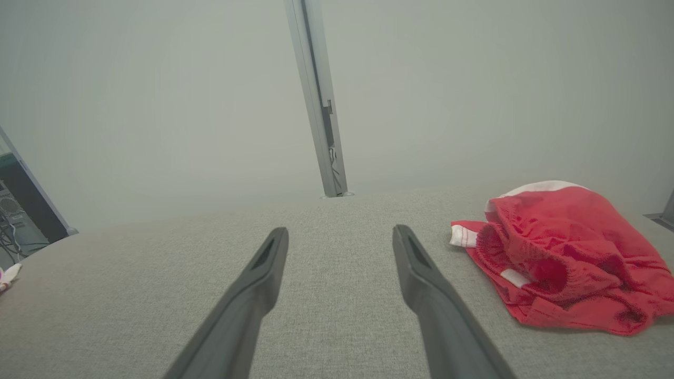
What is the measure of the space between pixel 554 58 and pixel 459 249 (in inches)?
23.02

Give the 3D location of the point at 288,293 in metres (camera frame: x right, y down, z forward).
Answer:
(-0.049, 0.083, 0.262)

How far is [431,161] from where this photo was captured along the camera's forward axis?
700 millimetres

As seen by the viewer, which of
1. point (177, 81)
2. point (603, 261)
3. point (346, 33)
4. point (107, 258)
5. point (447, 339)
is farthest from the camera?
point (177, 81)

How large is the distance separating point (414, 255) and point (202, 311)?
25.0 centimetres

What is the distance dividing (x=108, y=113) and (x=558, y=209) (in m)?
0.998

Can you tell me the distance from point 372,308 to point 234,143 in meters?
0.644

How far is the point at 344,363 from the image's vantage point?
195mm

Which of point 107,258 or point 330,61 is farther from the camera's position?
point 330,61

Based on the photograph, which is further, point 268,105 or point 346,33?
point 268,105

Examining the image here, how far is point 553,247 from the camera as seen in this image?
209mm

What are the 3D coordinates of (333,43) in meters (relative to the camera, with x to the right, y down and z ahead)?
(-0.008, -0.387, 0.589)

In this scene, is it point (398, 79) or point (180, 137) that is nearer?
point (398, 79)

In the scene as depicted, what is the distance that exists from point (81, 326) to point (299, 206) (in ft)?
1.009

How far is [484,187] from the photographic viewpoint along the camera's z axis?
418 mm

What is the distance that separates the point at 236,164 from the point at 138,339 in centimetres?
57.8

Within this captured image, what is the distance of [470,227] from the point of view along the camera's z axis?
0.935ft

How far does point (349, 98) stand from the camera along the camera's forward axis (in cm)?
64.3

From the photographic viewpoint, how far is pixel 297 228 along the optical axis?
37.5 cm

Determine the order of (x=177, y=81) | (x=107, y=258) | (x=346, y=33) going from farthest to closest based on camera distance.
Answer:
(x=177, y=81), (x=346, y=33), (x=107, y=258)

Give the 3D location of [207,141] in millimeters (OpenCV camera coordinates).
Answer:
(-362, -197, 720)

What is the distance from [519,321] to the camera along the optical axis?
203 mm

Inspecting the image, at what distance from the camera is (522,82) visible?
585 millimetres
